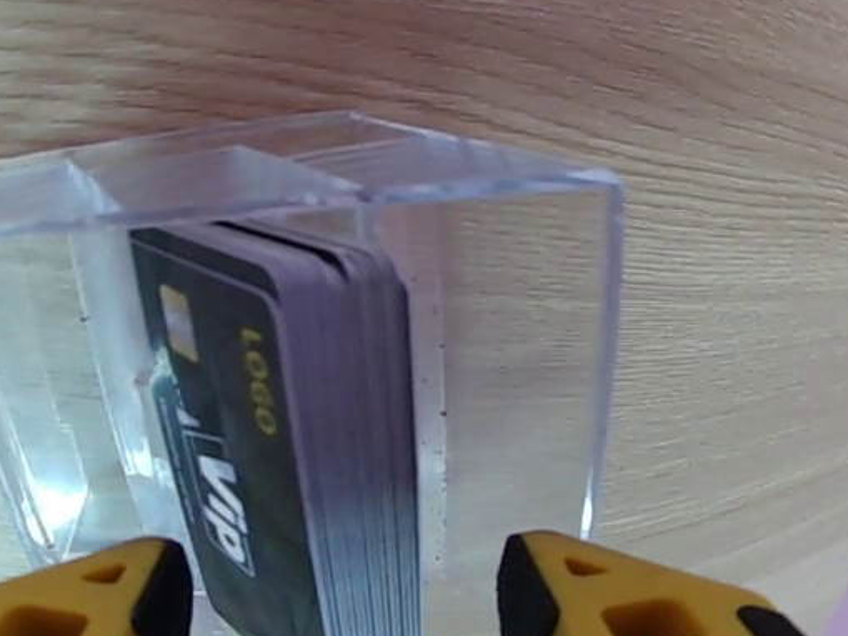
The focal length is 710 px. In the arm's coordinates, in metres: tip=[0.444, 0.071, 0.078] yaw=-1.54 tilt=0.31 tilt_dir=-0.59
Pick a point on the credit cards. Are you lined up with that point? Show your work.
Credit cards: pixel (314, 432)
Spot straight below the gripper: (348, 559)
Offset right in the picture ≈ -0.004 m
Offset up in the picture ≈ 0.021 m
Picture right, in the arm's axes = (cos(yaw), sin(yaw)) = (cos(-1.54), sin(-1.54)) = (0.031, -1.000)
Picture up, in the arm's axes = (-sin(yaw), cos(yaw)) = (1.000, 0.031)
Move = offset right * picture right + offset up * picture up = -0.004 * (0.031, -1.000) + 0.021 * (1.000, 0.031) = (0.021, 0.005) m
Goal = tip + move = (0.444, 0.071) + (0.021, 0.005) = (0.465, 0.076) m
Length of the move = sqrt(0.021^2 + 0.005^2) = 0.022 m
Lined up (within 0.02 m)? 0.022 >= 0.02, so no
